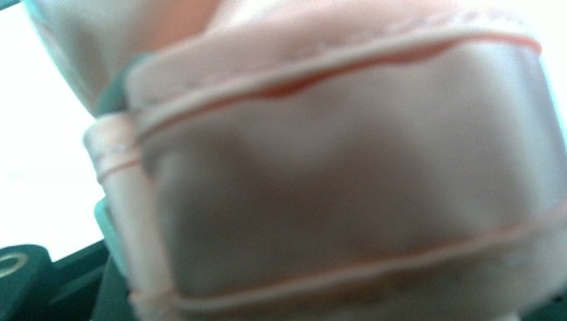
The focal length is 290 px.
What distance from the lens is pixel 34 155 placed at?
0.295 metres

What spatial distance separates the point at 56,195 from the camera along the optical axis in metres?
0.287

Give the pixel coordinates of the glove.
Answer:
[348,174]

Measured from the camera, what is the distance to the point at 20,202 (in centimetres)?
28.2

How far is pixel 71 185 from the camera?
0.291m

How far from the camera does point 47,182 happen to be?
0.290 metres

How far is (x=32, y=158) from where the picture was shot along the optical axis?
0.294 meters
